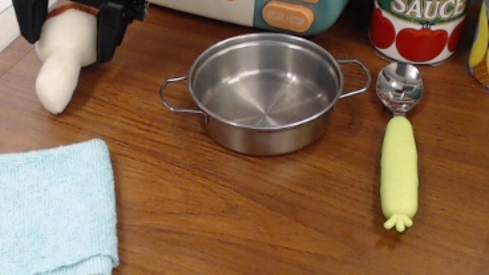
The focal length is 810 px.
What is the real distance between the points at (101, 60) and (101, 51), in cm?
0.8
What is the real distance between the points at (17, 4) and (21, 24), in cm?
1.6
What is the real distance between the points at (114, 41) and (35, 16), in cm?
5.9
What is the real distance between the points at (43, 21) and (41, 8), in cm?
1.3
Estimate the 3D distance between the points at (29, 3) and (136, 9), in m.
0.071
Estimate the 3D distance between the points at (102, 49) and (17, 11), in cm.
6.1
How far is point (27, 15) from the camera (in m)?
0.537
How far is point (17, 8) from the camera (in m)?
0.535
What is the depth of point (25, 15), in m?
0.538
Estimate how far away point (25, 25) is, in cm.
54.5
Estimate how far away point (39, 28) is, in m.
0.563
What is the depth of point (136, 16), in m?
0.529
